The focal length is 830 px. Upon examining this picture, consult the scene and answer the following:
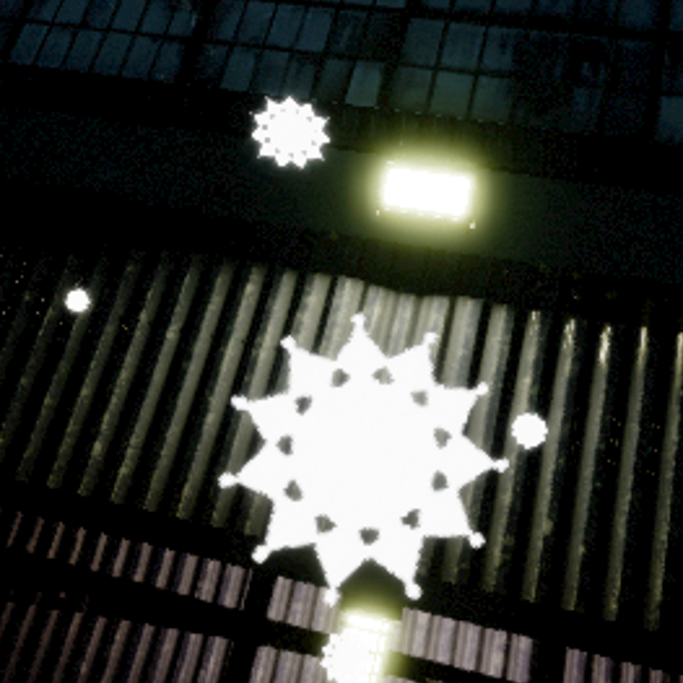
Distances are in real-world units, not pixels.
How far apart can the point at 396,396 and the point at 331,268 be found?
355cm

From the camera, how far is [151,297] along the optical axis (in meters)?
4.29

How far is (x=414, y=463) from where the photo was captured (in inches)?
24.1

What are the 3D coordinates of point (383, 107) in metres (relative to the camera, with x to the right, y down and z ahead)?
(0.24, -1.33, 4.54)

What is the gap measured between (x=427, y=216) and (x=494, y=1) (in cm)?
156

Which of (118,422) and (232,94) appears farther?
(232,94)

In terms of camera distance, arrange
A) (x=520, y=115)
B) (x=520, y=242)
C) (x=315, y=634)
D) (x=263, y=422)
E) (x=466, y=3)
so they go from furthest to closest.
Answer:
(x=315, y=634), (x=466, y=3), (x=520, y=115), (x=520, y=242), (x=263, y=422)

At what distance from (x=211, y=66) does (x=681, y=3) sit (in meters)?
2.73

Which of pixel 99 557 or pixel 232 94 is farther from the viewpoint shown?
pixel 99 557

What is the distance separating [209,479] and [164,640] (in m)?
2.32

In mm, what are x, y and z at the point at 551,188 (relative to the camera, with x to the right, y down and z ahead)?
(1059, -782, 4040)

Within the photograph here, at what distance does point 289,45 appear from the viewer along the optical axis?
15.7 feet

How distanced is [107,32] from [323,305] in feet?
7.87

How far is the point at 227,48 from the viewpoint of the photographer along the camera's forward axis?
486 centimetres

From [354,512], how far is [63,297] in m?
4.06

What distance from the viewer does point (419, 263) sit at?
13.3 ft

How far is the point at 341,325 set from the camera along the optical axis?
4.05 metres

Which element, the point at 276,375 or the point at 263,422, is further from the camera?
the point at 276,375

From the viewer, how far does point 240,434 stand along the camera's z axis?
399 centimetres

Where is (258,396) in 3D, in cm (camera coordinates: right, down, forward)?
(-38, 23, 403)

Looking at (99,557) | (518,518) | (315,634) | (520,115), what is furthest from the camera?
(99,557)

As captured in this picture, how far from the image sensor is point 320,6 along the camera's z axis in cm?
483

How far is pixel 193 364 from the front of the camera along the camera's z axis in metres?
4.14
